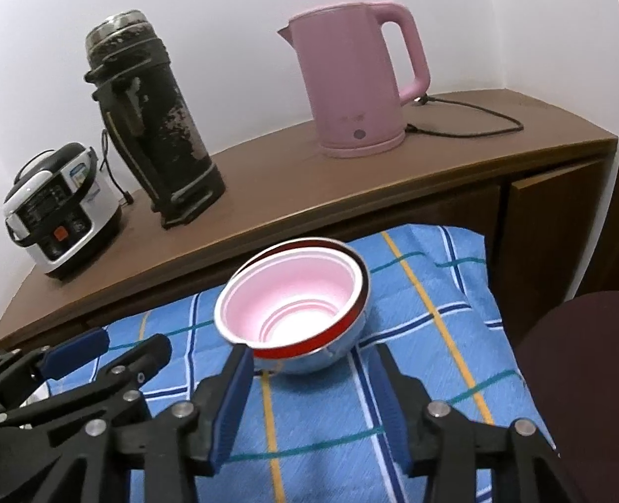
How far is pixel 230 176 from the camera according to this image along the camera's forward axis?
20.12 inches

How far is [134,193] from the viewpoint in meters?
0.663

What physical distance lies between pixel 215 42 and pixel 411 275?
61.5cm

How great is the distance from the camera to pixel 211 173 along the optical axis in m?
0.429

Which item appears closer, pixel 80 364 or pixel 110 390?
pixel 110 390

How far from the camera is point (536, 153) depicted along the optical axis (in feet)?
1.114

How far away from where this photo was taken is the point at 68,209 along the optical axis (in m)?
0.370

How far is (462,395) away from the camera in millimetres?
187

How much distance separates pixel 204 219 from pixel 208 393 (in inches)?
14.03

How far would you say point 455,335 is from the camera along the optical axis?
22.5cm

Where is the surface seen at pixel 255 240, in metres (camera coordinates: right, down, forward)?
(-0.064, -0.013, 0.357)

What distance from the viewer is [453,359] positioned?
0.211 metres

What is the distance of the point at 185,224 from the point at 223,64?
40.1cm

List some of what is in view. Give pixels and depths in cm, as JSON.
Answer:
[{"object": "red-rimmed steel bowl", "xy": [317, 357], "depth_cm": 19.4}]

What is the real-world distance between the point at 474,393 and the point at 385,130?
1.176 ft

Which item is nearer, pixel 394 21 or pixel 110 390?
pixel 110 390

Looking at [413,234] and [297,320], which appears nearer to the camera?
[297,320]

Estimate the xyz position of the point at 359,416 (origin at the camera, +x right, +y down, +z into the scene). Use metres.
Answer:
(0.038, 0.122, 0.200)
